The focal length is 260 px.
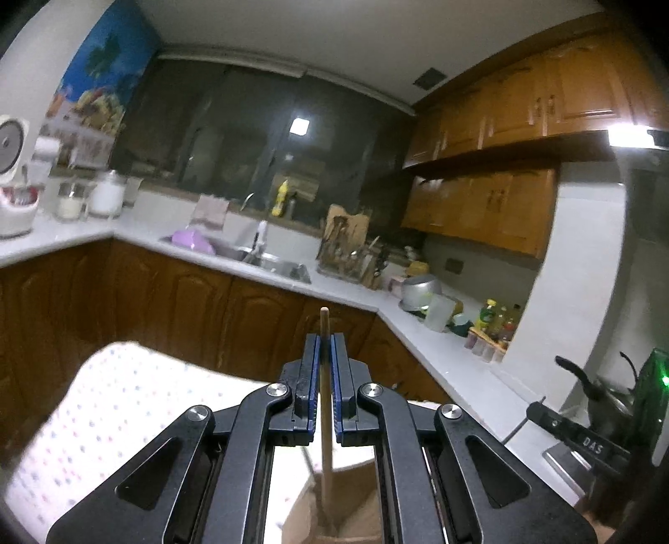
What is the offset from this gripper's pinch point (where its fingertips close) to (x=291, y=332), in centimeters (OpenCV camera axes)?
(-14.8, 24.4, 111.0)

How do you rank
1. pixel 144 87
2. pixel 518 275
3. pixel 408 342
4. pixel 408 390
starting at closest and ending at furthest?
pixel 408 390
pixel 408 342
pixel 518 275
pixel 144 87

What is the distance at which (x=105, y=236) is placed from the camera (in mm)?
924

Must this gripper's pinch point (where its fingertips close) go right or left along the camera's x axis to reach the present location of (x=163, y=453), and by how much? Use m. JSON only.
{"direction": "left", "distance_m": 0.043}

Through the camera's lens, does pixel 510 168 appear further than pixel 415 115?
No

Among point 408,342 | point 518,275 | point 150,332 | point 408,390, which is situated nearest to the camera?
point 408,390

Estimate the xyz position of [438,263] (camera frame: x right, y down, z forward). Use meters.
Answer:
(0.844, -0.087, 1.741)

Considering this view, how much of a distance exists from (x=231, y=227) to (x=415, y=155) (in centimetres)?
136.7

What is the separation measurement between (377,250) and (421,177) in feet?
2.227

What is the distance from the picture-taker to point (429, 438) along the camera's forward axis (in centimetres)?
6.4

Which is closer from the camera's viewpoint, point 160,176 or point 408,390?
point 408,390

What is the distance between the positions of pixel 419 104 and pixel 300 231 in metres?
1.378

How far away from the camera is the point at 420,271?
1.619m

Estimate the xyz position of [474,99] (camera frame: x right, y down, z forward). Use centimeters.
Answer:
(83.6, -96.1, 98.7)

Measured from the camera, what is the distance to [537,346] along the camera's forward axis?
63.6cm

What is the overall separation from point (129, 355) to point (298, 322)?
89.0cm

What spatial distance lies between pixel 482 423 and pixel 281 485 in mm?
494

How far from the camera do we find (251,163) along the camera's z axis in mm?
1698

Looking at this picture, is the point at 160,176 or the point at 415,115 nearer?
the point at 160,176

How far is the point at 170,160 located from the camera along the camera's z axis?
158.1 centimetres

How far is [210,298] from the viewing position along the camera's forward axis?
114.2 cm

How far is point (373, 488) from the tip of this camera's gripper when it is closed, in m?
0.201

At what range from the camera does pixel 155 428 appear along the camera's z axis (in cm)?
27.9

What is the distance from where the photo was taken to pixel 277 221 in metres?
1.640

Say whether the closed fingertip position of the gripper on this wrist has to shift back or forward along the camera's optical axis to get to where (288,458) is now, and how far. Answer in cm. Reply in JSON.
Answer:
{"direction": "forward", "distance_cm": 20.1}

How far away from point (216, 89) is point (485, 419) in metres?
2.435

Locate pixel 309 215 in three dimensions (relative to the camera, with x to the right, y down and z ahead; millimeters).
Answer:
(-88, -425, 1810)
